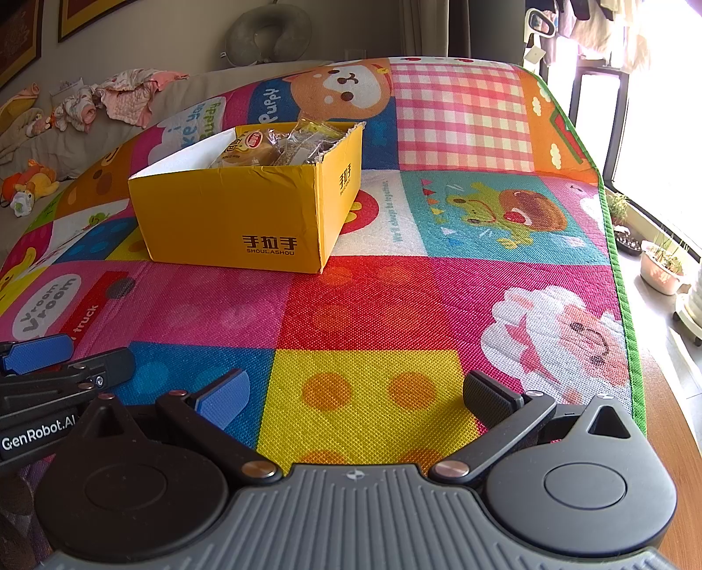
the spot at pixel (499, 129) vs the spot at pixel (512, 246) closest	The spot at pixel (512, 246).
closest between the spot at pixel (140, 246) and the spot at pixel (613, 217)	The spot at pixel (140, 246).
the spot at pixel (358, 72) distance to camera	388 mm.
